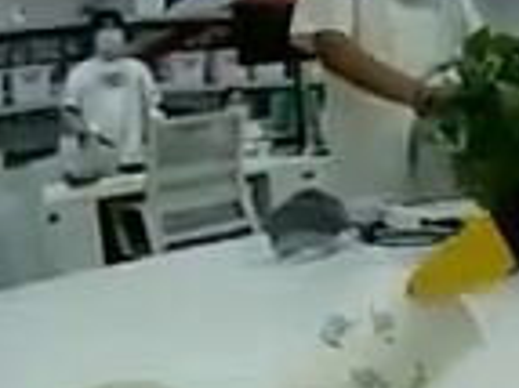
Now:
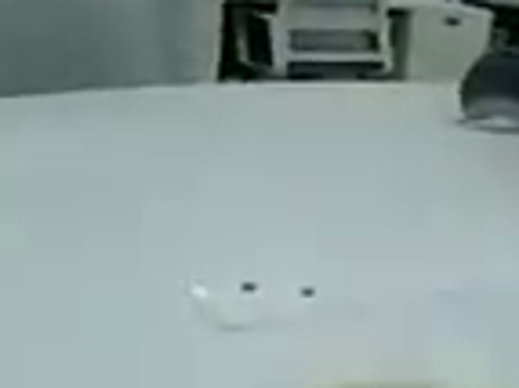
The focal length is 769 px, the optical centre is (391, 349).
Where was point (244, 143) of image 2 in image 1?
[97, 311]
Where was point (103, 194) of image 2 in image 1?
out of view
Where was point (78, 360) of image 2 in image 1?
out of view
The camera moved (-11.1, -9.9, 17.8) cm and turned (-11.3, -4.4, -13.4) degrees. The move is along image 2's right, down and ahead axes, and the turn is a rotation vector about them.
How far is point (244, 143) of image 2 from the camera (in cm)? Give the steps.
Same point in image 1: (97, 311)
Lens distortion: too large to triangulate
Depth ≈ 70.4 cm
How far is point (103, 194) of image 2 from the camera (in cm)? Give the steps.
Same point in image 1: out of view, so can't triangulate
Depth ≈ 54.7 cm
